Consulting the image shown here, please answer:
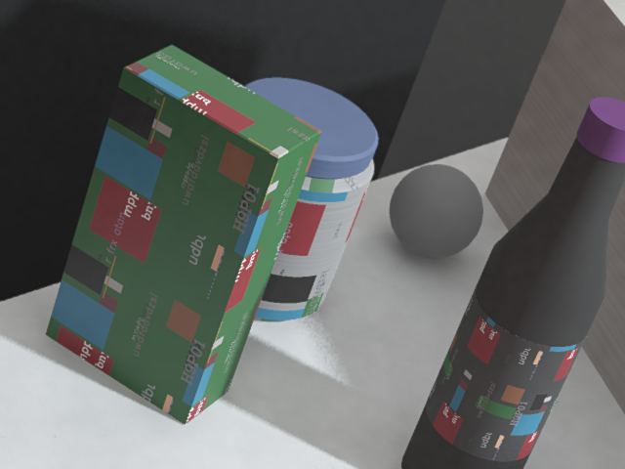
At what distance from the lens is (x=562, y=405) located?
3.758 ft

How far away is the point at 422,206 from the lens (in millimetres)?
1198

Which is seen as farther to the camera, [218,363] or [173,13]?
[173,13]

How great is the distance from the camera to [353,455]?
1.047 meters

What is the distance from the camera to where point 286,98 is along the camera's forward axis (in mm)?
1104

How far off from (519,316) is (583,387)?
21.4cm

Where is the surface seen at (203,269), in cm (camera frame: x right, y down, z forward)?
(-5.4, 1.7, 98.4)

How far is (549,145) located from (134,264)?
35.1 centimetres

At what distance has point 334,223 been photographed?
42.96 inches

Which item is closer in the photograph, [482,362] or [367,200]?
[482,362]

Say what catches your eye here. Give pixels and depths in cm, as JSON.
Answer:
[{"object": "bottle", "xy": [527, 314], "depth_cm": 96.5}, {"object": "ball", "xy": [436, 211], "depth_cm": 119.6}]

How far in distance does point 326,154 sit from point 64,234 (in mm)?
660

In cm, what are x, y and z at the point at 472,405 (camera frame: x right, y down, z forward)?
(8.0, 8.6, 99.9)

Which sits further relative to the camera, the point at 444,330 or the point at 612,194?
the point at 444,330

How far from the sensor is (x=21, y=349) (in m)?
1.036

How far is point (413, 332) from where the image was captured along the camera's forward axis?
1160mm

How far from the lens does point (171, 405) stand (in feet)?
3.361

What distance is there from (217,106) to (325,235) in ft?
0.511
